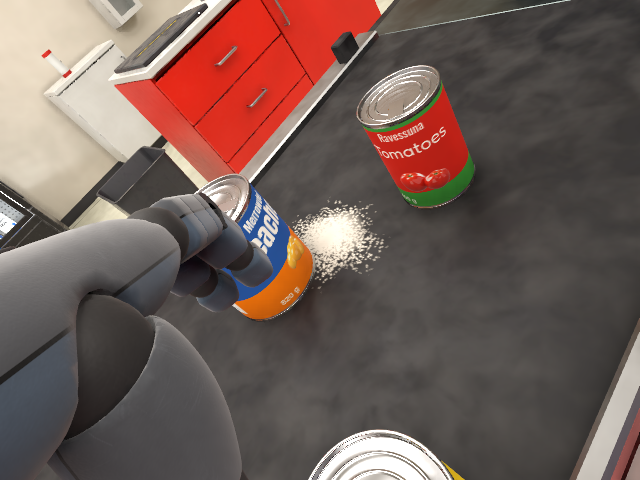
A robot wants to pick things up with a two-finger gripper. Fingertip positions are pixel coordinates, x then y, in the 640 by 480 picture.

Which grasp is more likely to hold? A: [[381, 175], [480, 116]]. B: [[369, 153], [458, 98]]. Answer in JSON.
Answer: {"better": "B", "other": "slips"}

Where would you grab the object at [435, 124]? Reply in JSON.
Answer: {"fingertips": [[365, 146], [457, 97]]}

